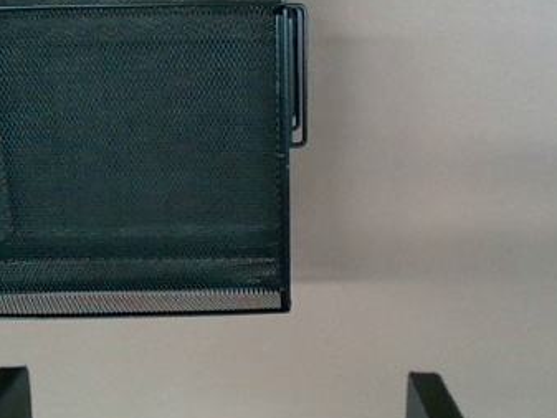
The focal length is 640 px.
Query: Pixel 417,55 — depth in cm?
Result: From the viewpoint of this photo, pixel 417,55 is 52.6 centimetres away.
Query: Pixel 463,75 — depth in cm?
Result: From the viewpoint of this photo, pixel 463,75 is 53.1 centimetres away.
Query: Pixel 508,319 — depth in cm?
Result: From the viewpoint of this photo, pixel 508,319 is 59.8 centimetres away.
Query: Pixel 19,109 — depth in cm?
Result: From the viewpoint of this photo, pixel 19,109 is 52.4 centimetres away.
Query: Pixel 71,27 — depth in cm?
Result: From the viewpoint of this photo, pixel 71,27 is 50.6 centimetres away.
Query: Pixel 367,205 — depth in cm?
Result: From the viewpoint of this photo, pixel 367,205 is 56.4 centimetres away.
